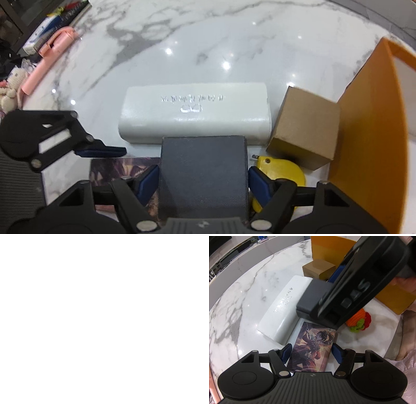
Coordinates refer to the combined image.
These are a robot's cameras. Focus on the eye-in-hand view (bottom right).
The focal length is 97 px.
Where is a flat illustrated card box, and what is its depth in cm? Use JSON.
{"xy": [311, 349], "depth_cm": 13.4}
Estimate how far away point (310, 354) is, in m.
0.131
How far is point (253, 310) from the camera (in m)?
0.214
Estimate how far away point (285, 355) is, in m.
0.107
